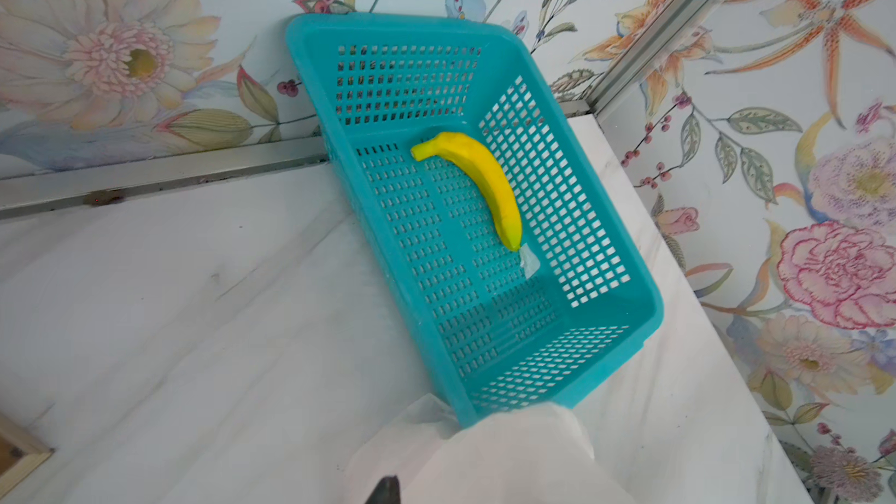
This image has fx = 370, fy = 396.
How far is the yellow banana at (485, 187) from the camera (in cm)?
40.9
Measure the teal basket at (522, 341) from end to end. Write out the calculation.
True size ≈ 35.5 cm
Edge pixels: (396, 16), (577, 402)
Size in pixels = √((577 - 396)² + (402 - 16)²) = 426 px
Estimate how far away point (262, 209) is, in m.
0.334
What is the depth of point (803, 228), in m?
0.529
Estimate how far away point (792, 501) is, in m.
0.544
